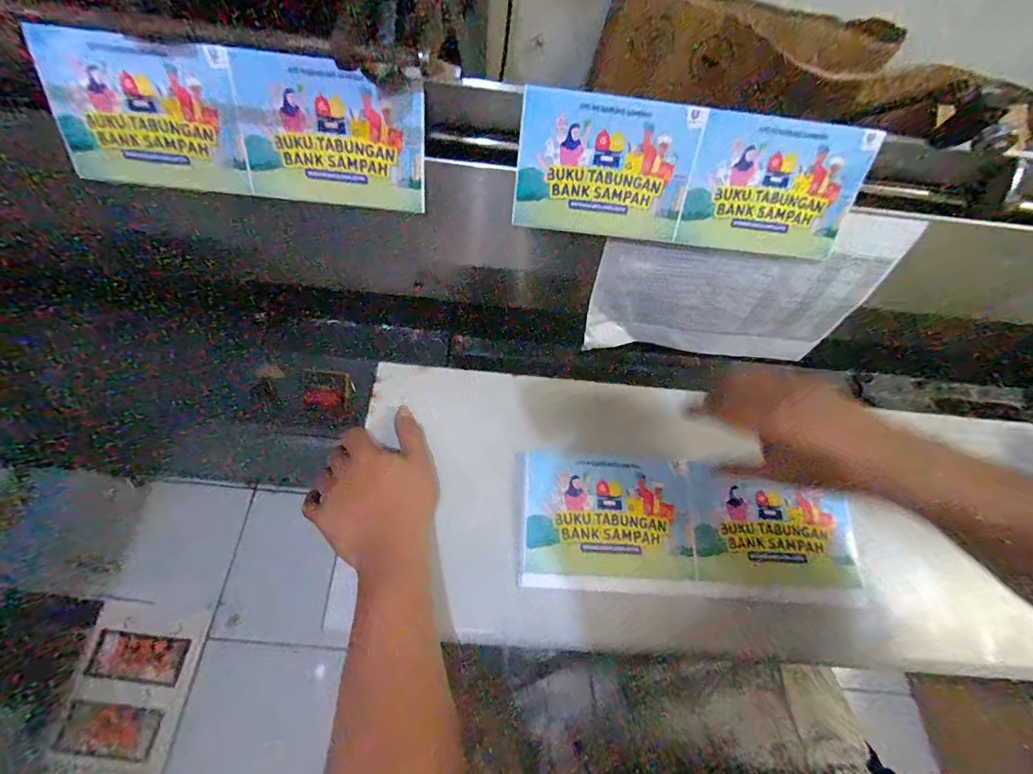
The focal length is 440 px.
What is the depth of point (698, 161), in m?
0.390
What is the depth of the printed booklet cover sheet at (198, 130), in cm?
37.2
